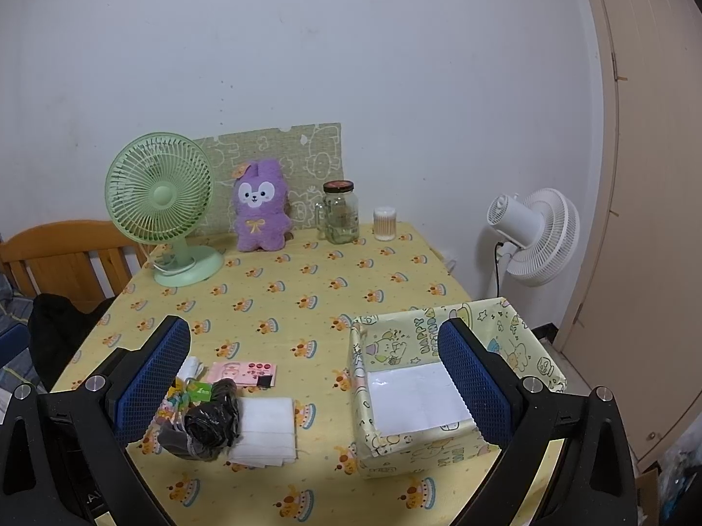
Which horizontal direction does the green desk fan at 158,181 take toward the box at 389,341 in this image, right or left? right
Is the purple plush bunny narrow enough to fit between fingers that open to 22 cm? yes
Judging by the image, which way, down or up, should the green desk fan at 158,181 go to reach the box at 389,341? down
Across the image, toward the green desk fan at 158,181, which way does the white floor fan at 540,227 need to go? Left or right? left
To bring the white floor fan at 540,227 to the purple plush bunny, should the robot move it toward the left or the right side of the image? left
